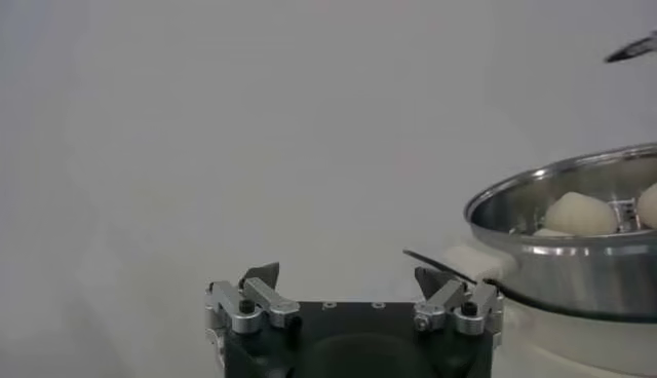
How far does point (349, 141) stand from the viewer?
2.053 ft

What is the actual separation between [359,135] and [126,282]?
50.2 cm

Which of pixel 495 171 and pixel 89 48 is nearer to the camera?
pixel 89 48

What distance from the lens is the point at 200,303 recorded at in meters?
0.63

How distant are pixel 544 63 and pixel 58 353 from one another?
1.07 meters

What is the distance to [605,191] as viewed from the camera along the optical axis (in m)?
0.46

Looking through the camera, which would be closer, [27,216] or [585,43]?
[27,216]

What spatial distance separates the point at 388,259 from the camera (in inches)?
26.14

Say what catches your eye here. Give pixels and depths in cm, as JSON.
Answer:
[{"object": "steamer", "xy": [575, 262], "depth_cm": 27.8}]

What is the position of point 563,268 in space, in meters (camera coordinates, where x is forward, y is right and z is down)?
(0.286, 0.200, 0.063)

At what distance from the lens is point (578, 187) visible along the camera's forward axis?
474mm

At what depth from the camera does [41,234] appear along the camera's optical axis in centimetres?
58.3

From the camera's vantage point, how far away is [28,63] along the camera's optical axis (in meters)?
0.55

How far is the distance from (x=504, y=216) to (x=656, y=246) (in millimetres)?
217

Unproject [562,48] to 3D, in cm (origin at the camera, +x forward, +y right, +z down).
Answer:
(65.6, 45.6, -28.4)

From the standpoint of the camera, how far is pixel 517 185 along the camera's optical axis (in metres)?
0.48

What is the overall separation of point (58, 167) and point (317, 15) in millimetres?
520
